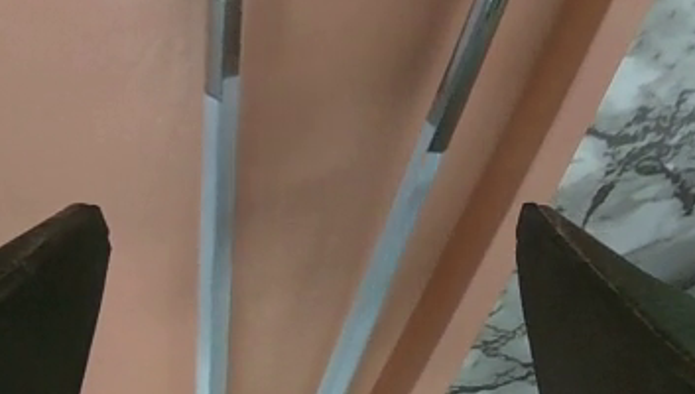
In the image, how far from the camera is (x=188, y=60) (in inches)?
7.86

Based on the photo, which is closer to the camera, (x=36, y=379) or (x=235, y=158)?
(x=36, y=379)

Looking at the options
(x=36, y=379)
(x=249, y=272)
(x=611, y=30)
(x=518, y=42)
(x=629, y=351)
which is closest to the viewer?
(x=629, y=351)

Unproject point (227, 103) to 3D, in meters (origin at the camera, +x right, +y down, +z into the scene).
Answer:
(-0.028, -0.022, 0.200)

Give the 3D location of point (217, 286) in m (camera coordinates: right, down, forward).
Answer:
(-0.033, 0.022, 0.219)

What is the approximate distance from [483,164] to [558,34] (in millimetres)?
36

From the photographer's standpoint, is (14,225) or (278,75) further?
(14,225)

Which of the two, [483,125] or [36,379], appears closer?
[36,379]

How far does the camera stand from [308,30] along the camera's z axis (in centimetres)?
19.5

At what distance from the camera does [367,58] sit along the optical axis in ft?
0.643

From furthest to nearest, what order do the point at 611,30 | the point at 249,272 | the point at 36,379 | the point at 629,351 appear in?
the point at 249,272
the point at 611,30
the point at 36,379
the point at 629,351

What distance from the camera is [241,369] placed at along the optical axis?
0.750ft

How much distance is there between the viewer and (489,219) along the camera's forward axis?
192 mm

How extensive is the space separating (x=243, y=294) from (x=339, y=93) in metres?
0.059

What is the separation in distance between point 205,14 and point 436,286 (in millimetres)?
85

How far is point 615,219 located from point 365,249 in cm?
6.5

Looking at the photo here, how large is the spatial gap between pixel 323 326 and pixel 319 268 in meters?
0.016

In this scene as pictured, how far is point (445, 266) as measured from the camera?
0.673 feet

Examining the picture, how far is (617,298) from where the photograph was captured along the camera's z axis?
102 millimetres

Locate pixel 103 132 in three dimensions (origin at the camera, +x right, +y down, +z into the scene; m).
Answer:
(-0.060, -0.016, 0.208)

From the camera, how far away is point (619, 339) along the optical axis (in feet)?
0.321

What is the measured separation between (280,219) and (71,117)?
5.7cm

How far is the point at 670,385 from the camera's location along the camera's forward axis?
8.3 centimetres
